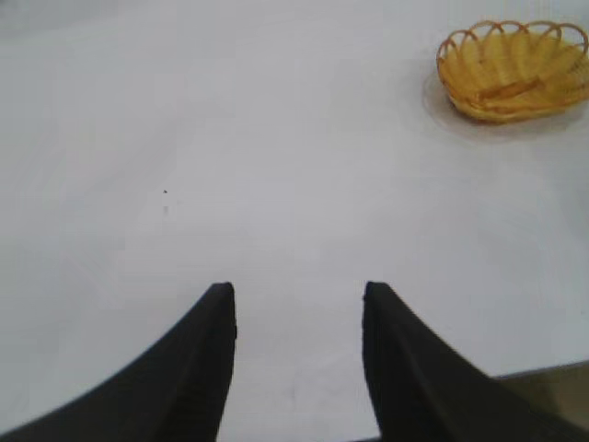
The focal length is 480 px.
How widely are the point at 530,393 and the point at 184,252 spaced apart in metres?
0.284

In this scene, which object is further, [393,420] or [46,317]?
[46,317]

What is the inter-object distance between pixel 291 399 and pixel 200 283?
0.114 m

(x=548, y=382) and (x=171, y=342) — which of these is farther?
(x=548, y=382)

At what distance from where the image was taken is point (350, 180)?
0.436 metres

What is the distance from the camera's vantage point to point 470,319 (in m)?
0.361

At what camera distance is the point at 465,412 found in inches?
2.68

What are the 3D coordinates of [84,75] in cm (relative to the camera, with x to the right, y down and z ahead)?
(-23.3, -14.5, 51.6)

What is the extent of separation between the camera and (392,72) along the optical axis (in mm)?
521

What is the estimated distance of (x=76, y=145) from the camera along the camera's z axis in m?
0.459

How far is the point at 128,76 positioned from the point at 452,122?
0.344 metres

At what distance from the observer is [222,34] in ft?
1.829

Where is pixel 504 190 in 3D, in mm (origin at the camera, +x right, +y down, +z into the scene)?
(184, -18, 429)

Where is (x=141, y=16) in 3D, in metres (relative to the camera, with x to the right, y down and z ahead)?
(-0.192, -0.234, 0.577)

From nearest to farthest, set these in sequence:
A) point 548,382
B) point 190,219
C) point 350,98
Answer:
point 548,382, point 190,219, point 350,98

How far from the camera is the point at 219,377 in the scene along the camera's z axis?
10.3cm

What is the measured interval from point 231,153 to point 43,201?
0.558 ft

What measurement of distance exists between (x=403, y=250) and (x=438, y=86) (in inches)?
8.30

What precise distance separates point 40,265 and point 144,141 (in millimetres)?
147

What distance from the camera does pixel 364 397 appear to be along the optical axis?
329 mm

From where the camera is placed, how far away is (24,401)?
1.074 ft

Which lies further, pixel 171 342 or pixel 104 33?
pixel 104 33

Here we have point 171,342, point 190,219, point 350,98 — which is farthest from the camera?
point 350,98
